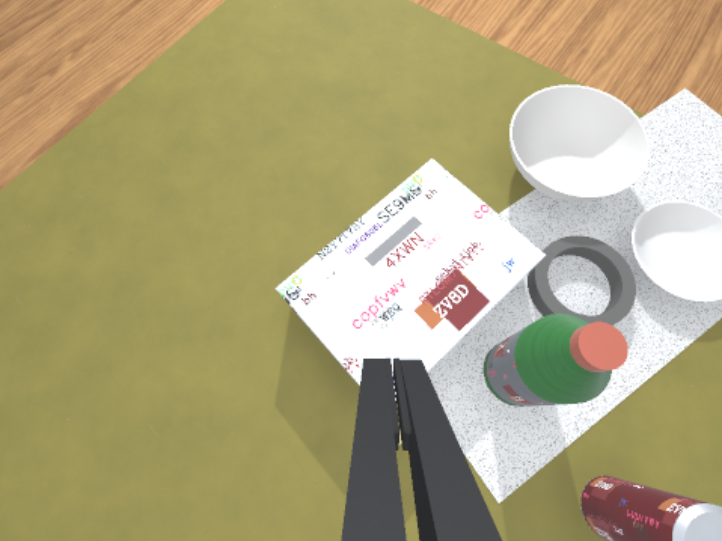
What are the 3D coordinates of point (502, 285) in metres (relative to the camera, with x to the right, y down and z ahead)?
(0.133, 0.014, 0.376)

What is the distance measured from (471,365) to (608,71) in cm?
150.7

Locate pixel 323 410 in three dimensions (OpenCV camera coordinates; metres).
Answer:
(-0.038, 0.143, 0.414)

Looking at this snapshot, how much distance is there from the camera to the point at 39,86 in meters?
1.526

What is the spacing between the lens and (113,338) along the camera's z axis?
0.451 m

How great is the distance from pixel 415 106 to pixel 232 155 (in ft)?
0.822

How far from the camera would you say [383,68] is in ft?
1.842

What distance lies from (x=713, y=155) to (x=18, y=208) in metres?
0.869

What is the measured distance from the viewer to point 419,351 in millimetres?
359

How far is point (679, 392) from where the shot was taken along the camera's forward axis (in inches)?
15.82

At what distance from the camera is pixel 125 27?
1.610 m

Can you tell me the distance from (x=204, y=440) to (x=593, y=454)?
0.382m

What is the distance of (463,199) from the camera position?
408 millimetres

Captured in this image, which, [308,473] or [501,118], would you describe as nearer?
[308,473]

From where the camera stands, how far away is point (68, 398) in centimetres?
43.1
